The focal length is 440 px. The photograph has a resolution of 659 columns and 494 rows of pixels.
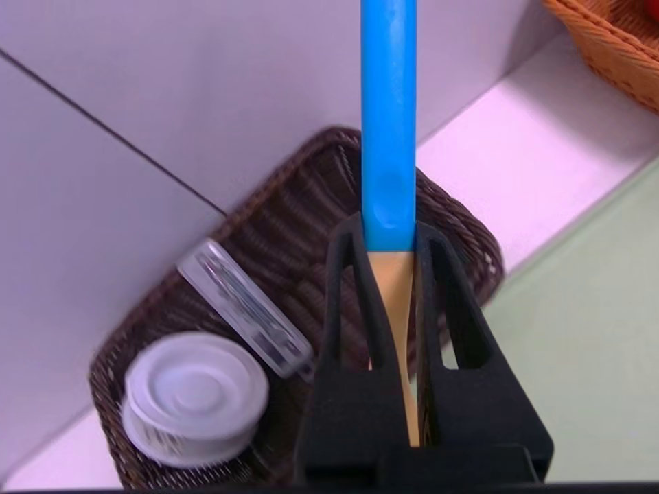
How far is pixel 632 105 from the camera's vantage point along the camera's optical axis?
0.39 meters

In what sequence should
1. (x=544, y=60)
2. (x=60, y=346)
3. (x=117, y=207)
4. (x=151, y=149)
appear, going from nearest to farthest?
(x=151, y=149), (x=117, y=207), (x=60, y=346), (x=544, y=60)

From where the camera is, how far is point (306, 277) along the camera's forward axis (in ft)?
1.41

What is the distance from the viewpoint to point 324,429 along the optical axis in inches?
2.81

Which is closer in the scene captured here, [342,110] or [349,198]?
[342,110]

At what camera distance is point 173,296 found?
39.4 cm

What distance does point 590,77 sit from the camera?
16.22 inches

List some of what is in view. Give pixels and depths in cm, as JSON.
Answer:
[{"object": "white plastic cup", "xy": [194, 394], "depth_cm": 36.4}, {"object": "blue-handled utensil", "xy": [389, 136], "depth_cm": 11.6}, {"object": "flat oblong case", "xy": [248, 305], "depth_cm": 36.1}]

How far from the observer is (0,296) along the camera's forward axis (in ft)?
1.07

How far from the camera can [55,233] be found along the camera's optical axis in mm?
312

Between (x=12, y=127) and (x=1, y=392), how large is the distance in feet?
0.88

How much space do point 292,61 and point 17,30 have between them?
0.15 metres

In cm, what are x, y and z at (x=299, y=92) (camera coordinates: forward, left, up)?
(33.1, 2.2, 11.5)

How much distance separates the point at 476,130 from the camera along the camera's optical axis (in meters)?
0.44

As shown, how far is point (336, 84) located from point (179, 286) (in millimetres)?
214

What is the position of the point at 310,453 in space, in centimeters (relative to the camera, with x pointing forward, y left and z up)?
(6.8, 0.3, -3.2)

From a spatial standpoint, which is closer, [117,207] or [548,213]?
[117,207]

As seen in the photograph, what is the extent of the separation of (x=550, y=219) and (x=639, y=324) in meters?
0.11
